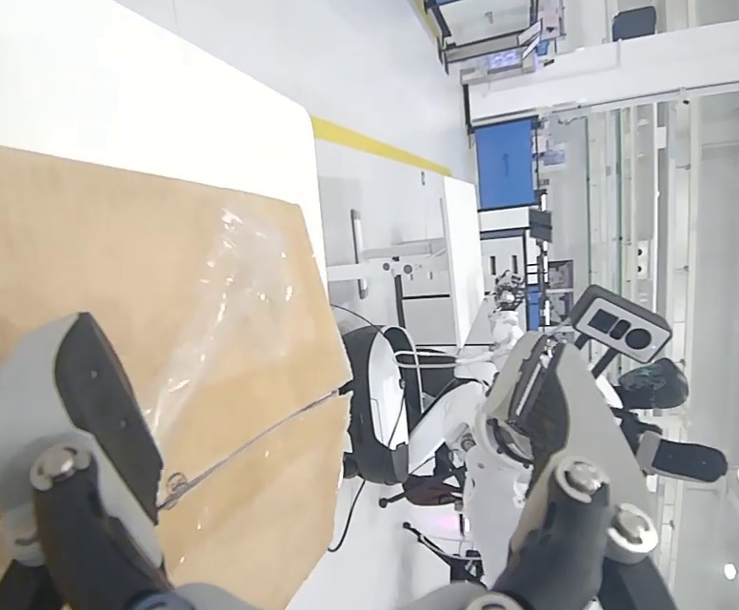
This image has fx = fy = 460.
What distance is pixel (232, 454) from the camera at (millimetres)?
Approximately 199 mm.
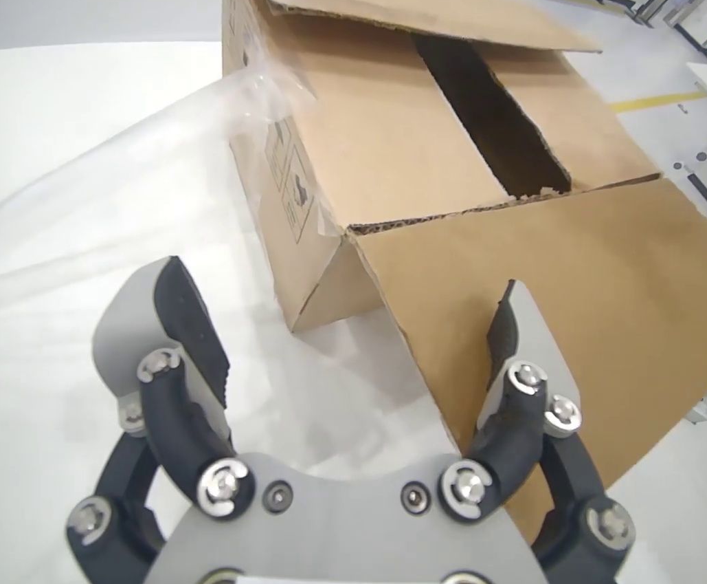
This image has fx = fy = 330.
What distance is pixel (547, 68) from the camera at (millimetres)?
Approximately 279 mm.
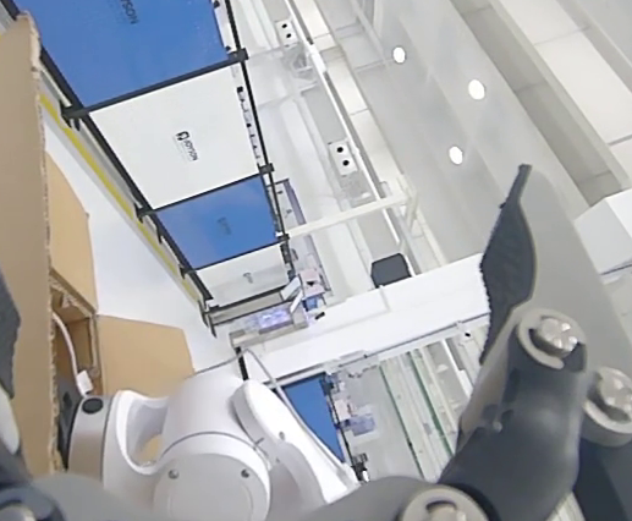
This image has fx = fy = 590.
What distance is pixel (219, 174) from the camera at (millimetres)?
Approximately 4507 mm.
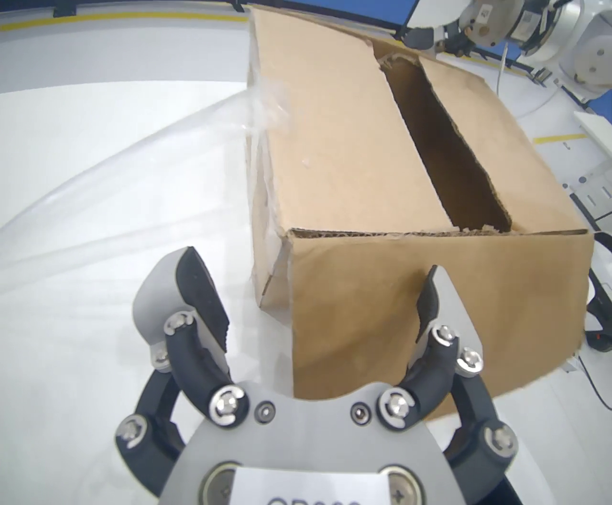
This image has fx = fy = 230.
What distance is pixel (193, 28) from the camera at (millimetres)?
Approximately 1439 mm.
